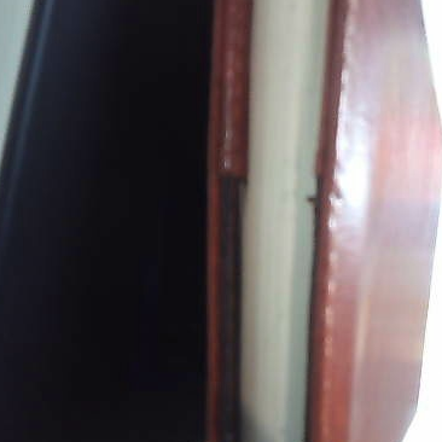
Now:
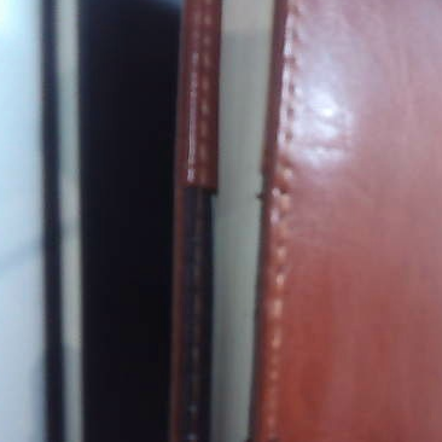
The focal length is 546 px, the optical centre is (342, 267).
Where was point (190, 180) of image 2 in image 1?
moved
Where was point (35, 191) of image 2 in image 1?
out of view
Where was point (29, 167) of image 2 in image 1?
out of view
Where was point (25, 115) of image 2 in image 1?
out of view
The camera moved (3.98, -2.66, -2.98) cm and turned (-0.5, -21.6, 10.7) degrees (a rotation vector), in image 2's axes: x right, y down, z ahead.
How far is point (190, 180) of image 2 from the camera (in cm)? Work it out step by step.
Match in image 1: it moved, so can't triangulate
Depth ≈ 8.5 cm
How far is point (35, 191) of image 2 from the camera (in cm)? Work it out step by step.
Match in image 1: out of view, so can't triangulate
Depth ≈ 13.3 cm
